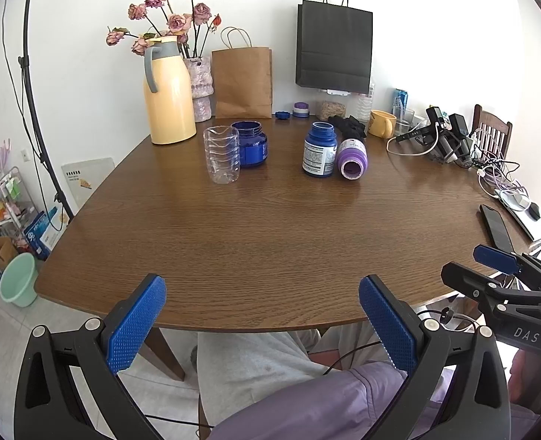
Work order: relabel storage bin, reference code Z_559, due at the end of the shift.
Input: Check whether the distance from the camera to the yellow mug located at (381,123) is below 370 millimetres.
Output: No.
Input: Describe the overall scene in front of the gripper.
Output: A dark brown table stands in a white-walled room, with jars, a clear container, a pale yellow jug, flowers and bags on it. Cables and black devices are gathered on the right side of the table. A person in a purple top and light grey trousers is partly visible at the near edge, between black gripper parts with blue pads.
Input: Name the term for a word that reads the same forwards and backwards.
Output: A palindrome.
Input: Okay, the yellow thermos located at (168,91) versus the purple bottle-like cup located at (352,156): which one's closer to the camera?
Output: The purple bottle-like cup sits closer.
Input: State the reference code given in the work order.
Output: The reference code in the work order is Z_559.
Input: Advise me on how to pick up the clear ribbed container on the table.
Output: Grip it gently around its sides and lift it straight up, so the thin walls aren't squeezed out of shape.
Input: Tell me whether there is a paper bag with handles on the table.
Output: Yes, there is.
